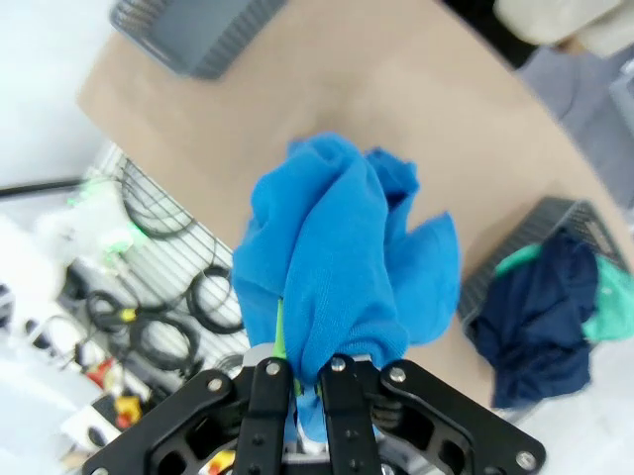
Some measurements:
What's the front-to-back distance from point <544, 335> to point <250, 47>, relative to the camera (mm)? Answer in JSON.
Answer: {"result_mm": 139}
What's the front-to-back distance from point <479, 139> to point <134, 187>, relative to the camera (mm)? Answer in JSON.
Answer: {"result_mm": 229}
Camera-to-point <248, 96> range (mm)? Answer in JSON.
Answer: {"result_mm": 594}
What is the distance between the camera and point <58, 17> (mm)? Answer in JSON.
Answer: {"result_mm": 609}
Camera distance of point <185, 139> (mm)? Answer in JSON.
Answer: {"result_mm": 626}
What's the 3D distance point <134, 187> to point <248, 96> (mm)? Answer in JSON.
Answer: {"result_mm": 399}
